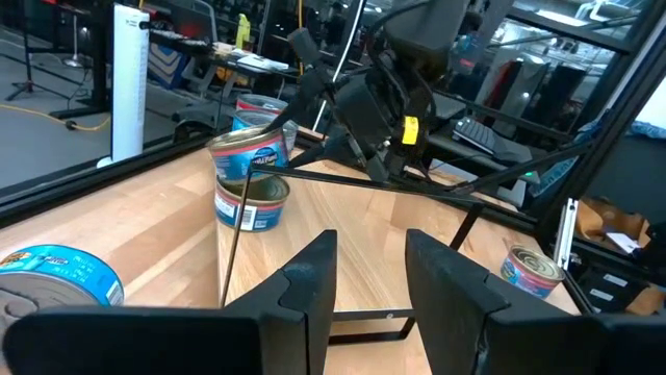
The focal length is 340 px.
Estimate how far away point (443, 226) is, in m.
0.657
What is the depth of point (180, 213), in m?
0.453
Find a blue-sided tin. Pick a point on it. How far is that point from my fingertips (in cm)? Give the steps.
Where the fingertips would meet: at (367, 250), depth ≈ 11.0 cm
Blue-sided tin: at (241, 147), depth ≈ 34.7 cm
Ahead = object depth − fingertip depth = 34.7 − 11.0 = 23.7 cm
Right of the fingertips ≈ -10.7 cm
Down from the fingertips ≈ -6.4 cm
Distance = √(ahead² + right² + down²) = √(23.7² + (-10.7)² + (-6.4)²) = 26.8 cm
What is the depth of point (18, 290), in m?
0.212
